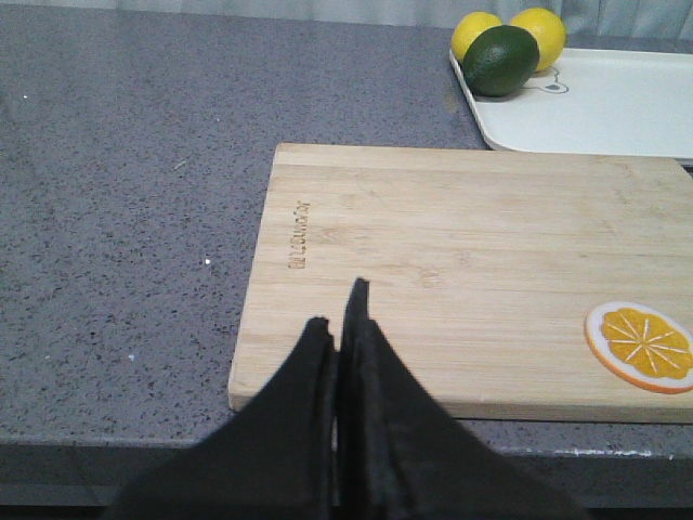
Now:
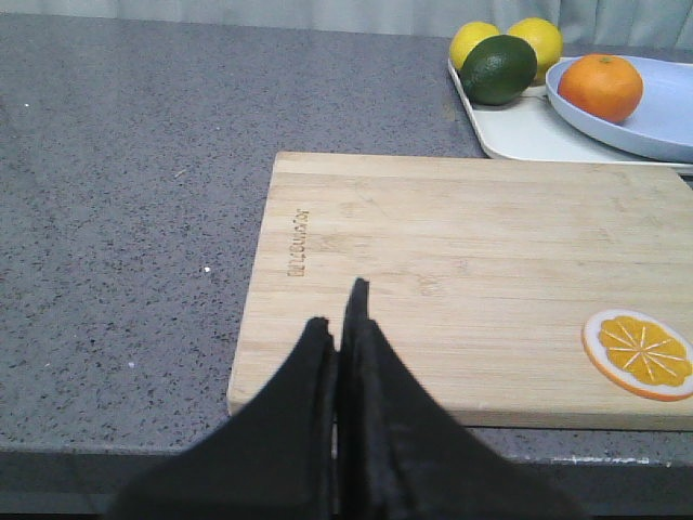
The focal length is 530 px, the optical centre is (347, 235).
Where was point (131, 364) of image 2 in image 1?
[131, 356]
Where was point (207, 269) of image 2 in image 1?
[207, 261]
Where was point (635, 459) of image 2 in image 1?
[637, 452]
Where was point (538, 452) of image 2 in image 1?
[540, 445]
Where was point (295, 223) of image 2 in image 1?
[295, 215]
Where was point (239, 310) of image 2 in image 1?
[240, 302]
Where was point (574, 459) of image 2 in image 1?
[576, 452]
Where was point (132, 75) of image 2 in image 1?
[131, 66]
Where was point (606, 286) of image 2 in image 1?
[609, 278]
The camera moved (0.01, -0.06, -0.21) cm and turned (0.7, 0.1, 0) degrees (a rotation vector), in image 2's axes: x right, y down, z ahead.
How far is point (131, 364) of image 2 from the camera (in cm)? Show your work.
Match in image 1: (131, 356)
Lens distortion: small
With the camera's turn undone = (131, 356) rotated by (-0.7, -0.1, 0) degrees = (129, 363)
Shift in x = 129 − 131 = -2 px, too small to triangulate
Depth by eye ≈ 28.0 cm
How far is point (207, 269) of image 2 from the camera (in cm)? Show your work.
Match in image 1: (207, 261)
Lens distortion: small
With the camera's turn undone = (207, 261) rotated by (-0.7, -0.1, 0) degrees = (206, 268)
Shift in x = 206 − 207 = -1 px, too small to triangulate
Depth by eye ≈ 34.0 cm
